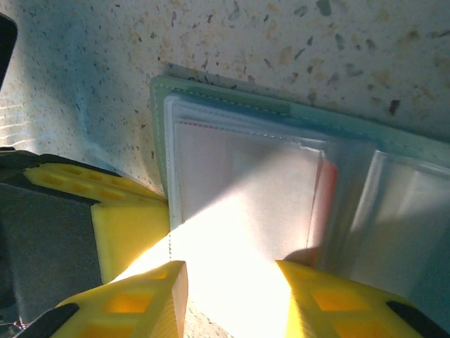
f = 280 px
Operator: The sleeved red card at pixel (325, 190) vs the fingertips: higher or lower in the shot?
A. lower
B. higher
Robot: B.
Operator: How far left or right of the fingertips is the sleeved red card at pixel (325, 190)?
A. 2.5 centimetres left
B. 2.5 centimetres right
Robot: B.
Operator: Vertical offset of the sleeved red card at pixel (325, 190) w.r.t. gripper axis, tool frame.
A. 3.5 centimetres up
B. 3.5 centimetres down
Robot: A.
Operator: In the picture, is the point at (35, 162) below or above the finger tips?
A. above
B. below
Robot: A.
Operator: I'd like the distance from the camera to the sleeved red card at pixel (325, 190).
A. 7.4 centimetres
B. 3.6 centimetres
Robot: A.
